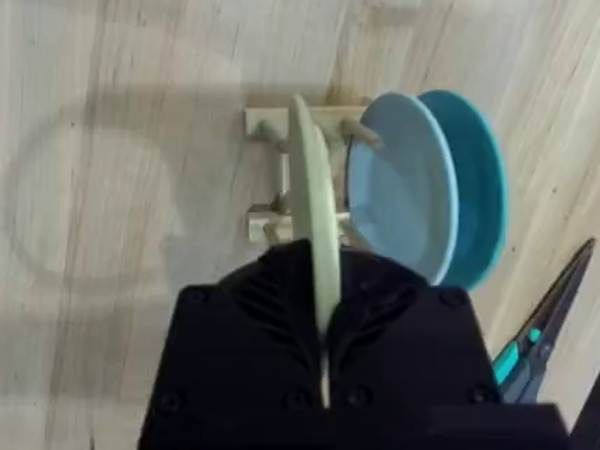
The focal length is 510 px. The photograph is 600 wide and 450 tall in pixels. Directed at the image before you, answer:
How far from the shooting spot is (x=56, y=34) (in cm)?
28.1

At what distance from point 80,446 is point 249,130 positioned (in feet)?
0.854

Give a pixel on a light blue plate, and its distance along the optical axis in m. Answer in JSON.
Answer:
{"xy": [404, 187], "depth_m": 0.271}

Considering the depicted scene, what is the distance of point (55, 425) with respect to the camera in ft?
1.193

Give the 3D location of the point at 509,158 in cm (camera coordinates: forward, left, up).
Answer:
(36.3, -15.1, 4.8)

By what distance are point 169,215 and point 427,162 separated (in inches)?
6.61

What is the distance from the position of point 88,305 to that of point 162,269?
0.053 metres

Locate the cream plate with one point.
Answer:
[319, 243]

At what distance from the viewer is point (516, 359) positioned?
0.418 meters

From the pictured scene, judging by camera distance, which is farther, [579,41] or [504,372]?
[504,372]

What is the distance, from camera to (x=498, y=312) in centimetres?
41.0

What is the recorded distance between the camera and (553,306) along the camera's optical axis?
0.411 meters

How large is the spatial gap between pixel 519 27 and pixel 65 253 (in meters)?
0.326

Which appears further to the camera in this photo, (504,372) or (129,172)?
(504,372)

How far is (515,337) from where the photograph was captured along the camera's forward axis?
422mm

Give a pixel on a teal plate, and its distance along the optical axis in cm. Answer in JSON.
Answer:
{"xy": [480, 187], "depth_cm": 24.2}

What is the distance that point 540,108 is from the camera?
13.94 inches

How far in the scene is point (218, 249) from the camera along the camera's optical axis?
1.124ft

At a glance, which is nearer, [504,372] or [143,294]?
[143,294]

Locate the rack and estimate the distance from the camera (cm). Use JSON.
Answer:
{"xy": [266, 123], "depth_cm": 30.4}

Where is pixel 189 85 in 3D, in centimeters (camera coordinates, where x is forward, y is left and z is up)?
(30.3, 6.5, 8.2)
